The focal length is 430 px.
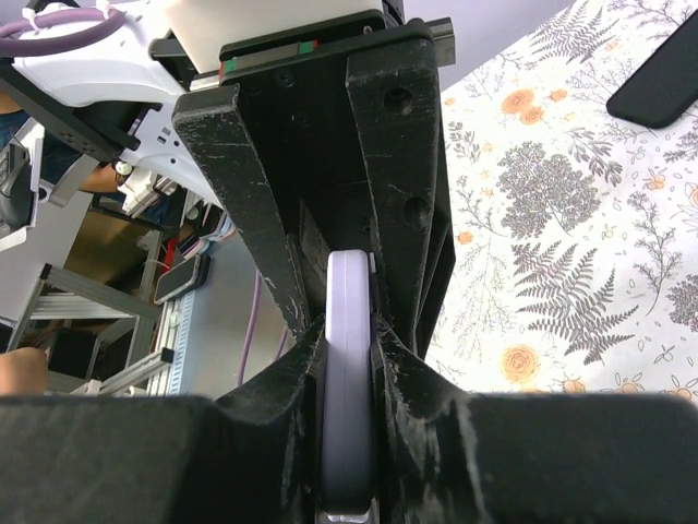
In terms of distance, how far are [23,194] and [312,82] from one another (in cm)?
67.6

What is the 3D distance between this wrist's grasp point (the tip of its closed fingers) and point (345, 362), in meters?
0.040

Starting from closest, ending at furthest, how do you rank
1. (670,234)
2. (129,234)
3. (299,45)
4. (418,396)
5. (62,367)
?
(418,396) < (299,45) < (670,234) < (62,367) < (129,234)

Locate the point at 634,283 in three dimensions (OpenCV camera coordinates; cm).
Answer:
(26.2, 1.6, 39.5)

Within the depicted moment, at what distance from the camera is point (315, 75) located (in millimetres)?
117

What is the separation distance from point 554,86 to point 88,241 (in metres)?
3.145

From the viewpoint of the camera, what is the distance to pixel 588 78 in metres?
0.528

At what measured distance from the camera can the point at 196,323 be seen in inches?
33.99

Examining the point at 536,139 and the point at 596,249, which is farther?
the point at 536,139

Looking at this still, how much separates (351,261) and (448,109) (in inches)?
23.93

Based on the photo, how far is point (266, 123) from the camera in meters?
0.131

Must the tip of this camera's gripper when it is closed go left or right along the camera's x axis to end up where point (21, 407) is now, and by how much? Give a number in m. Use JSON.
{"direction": "left", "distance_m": 0.025}

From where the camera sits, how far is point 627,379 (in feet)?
1.199

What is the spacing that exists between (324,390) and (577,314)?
39.2 centimetres

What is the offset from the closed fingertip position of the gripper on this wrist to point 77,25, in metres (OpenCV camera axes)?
(-0.195, -0.192, 0.153)

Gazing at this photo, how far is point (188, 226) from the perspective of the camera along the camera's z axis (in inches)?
41.08

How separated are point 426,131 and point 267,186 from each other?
0.161 feet

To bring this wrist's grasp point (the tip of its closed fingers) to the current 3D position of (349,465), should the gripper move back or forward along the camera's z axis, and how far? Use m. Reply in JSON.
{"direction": "back", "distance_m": 0.052}

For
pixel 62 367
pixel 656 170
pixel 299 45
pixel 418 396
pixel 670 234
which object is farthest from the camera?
pixel 62 367

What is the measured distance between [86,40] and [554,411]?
0.357 metres

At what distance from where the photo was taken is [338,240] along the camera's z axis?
0.587 ft

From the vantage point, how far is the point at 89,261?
9.699 ft

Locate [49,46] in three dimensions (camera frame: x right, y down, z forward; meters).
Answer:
(-0.212, -0.154, 0.295)

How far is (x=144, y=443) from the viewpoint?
0.104 ft

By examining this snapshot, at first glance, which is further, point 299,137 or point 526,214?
point 526,214

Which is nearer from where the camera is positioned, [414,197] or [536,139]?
[414,197]

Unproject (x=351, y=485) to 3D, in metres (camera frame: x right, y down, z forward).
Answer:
(0.000, 0.050, 0.097)
